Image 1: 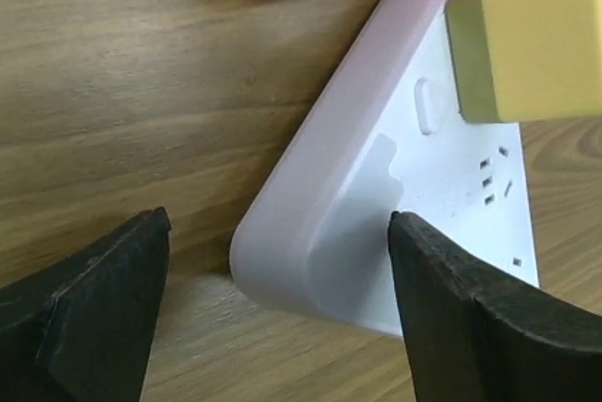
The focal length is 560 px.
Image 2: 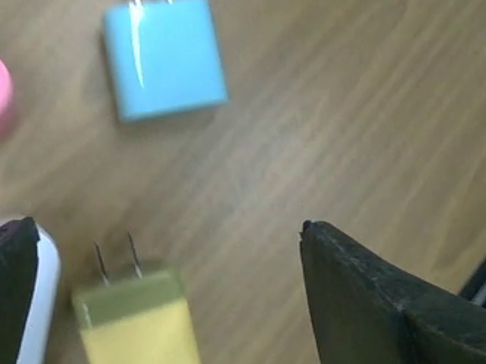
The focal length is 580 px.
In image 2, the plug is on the left.
